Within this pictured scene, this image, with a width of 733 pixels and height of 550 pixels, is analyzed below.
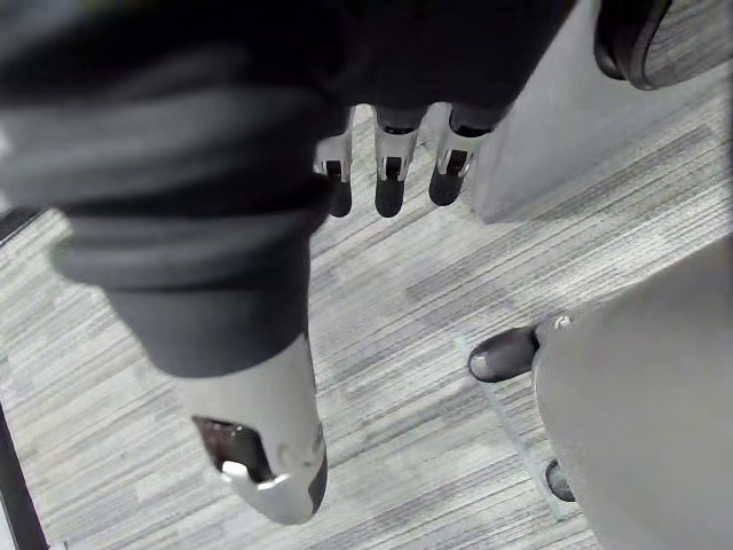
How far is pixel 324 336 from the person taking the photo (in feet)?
2.11

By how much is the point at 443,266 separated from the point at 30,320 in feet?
3.30

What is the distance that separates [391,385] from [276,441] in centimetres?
54.6

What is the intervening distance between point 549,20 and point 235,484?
4.43 inches

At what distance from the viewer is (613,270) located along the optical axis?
54.2 cm

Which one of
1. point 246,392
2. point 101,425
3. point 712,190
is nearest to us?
point 246,392

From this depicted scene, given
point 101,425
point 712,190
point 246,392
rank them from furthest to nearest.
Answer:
point 101,425 → point 712,190 → point 246,392

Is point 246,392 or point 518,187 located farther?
point 518,187

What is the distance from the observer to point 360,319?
630 millimetres

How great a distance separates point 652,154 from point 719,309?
23.06 inches

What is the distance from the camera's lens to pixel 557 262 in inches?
22.13

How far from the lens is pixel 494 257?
1.924 feet

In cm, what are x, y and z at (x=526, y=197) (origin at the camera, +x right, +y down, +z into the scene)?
(28.2, -15.1, 57.9)

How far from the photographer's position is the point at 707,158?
0.53 m

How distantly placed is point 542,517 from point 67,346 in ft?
3.35

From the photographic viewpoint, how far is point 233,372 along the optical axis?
0.07 m

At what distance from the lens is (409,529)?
1.838 ft

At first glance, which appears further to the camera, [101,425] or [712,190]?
[101,425]

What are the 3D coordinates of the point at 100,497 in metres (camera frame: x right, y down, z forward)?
(-0.539, 0.440, 0.718)

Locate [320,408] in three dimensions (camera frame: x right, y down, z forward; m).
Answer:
(-0.067, 0.218, 0.628)

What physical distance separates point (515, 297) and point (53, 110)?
60.7cm

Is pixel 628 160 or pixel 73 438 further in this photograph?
pixel 73 438

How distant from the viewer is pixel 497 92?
7.8cm
